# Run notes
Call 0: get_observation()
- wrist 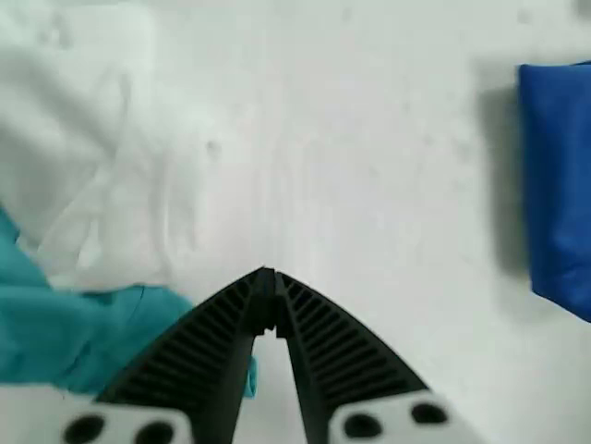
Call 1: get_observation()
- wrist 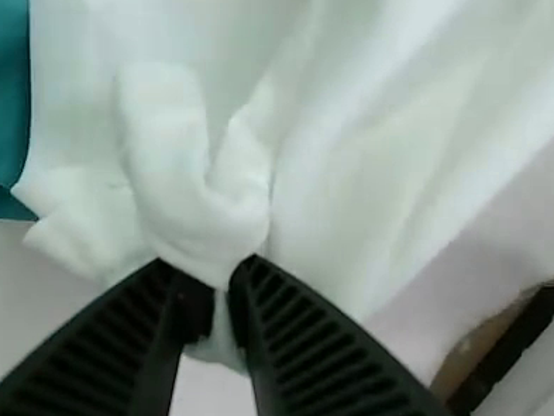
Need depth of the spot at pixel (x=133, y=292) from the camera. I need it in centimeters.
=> 11.3
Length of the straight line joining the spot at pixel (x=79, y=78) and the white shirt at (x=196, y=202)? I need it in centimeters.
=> 4.8
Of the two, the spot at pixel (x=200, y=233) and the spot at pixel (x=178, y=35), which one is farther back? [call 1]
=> spot at pixel (x=178, y=35)
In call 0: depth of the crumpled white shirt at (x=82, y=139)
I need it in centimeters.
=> 22.4
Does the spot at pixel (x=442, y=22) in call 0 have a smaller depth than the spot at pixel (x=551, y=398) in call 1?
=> Nope
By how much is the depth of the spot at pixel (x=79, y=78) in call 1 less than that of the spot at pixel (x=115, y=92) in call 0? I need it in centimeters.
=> 6.4
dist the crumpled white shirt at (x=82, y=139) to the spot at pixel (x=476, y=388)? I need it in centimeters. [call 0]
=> 27.6
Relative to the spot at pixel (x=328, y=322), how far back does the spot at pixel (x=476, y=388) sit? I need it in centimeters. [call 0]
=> 16.1
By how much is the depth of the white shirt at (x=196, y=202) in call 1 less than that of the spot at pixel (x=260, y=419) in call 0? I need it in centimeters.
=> 15.3
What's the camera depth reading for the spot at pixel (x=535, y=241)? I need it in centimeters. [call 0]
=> 23.2
